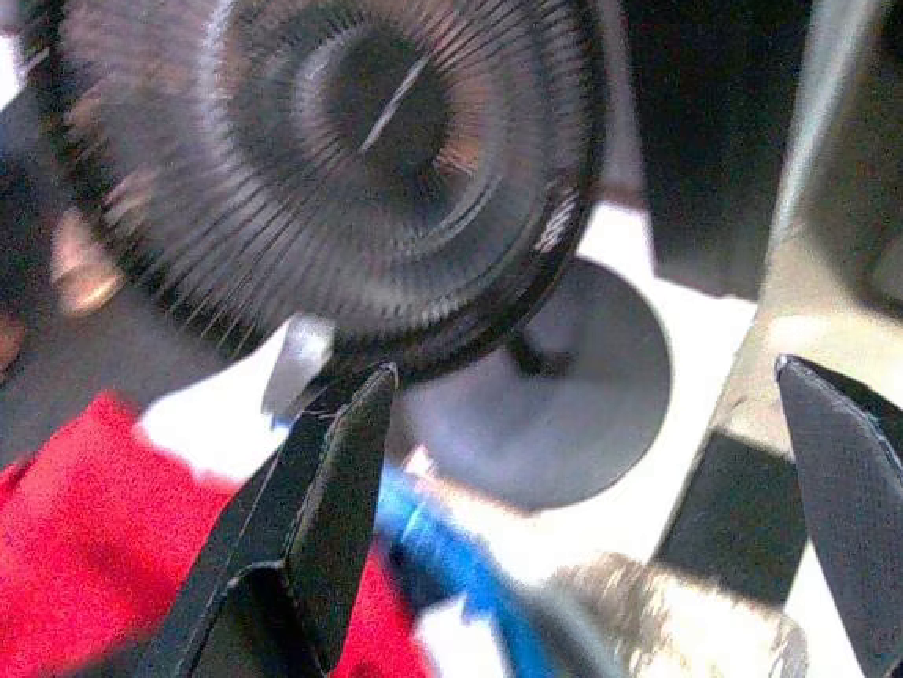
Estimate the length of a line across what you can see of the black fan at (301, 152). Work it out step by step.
Real span ≈ 30.5 cm
Endpoints: (60, 152), (600, 152)
Apparent span = 600 - 60 = 540 px
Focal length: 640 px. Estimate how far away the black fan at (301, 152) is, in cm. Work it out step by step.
Distance = focal length × real span / apparent span = 640 × 30.5 / 540 = 36.1 cm
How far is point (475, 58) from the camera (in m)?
0.40
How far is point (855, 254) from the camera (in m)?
0.82
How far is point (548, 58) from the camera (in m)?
0.40
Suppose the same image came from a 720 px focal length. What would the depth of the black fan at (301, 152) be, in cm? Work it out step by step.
Distance = focal length × real span / apparent span = 720 × 30.5 / 540 = 40.7 cm
